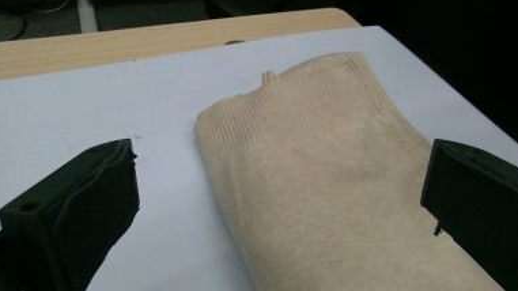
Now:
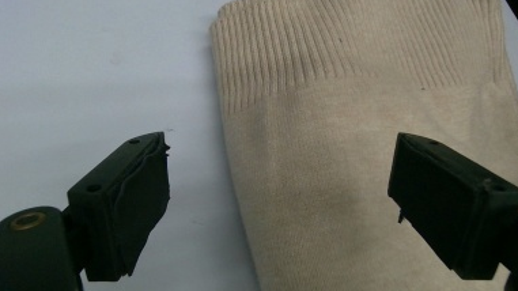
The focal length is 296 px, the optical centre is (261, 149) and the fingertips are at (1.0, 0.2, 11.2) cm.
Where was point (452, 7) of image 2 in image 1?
[334, 79]
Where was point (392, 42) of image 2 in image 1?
[300, 110]
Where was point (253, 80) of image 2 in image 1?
[222, 153]
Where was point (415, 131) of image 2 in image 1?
[318, 158]
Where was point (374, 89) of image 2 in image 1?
[287, 140]
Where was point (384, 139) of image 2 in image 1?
[297, 167]
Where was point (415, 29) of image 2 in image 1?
[314, 98]
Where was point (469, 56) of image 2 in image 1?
[353, 104]
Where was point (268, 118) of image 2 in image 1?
[232, 171]
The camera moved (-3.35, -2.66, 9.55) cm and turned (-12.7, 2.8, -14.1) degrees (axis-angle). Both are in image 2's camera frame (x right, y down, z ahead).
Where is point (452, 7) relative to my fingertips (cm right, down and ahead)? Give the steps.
Same point in image 1: (334, 79)
Lens distortion: small
With the camera's turn undone = (334, 79) rotated by (12.7, -2.8, 14.1) degrees = (348, 27)
Disparity in x = 348 - 452 = -104 px
Pixels from centre = 348 - 261 = 87 px
Depth = (focal length * move right - pixels from centre * move ahead) / disparity = (296 * (-3.35) - 87 * 9.55) / (-104) = (-991.6 - 830.85) / (-104) = -1822.45 / (-104) = 17.5 cm
Right of the camera ≈ 11.4 cm
Down from the camera ≈ -8.5 cm
Offset = (right, down, depth) - fingertips = (11.4, -8.5, 17.5) - (1.0, 0.2, 11.2) = (10.4, -8.7, 6.3) cm
Between the fingers? no
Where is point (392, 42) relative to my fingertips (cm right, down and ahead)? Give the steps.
Same point in image 1: (300, 110)
Lens distortion: small
With the camera's turn undone = (300, 110) rotated by (12.7, -2.8, 14.1) degrees = (304, 51)
Disparity in x = 304 - 392 = -88 px
Pixels from centre = 304 - 261 = 43 px
Depth = (focal length * move right - pixels from centre * move ahead) / disparity = (296 * (-3.35) - 43 * 9.55) / (-88) = (-991.6 - 410.65) / (-88) = -1402.25 / (-88) = 15.9 cm
Right of the camera = (x - centre x) * depth / focal length = (392 - 261) * 15.9 / 296 = 7.0 cm
Down from the camera = (y - centre y) * depth / focal length = (42 - 149) * 15.9 / 296 = -5.7 cm
Offset = (right, down, depth) - fingertips = (7.0, -5.7, 15.9) - (1.0, 0.2, 11.2) = (6.0, -5.9, 4.7) cm
Between the fingers? no
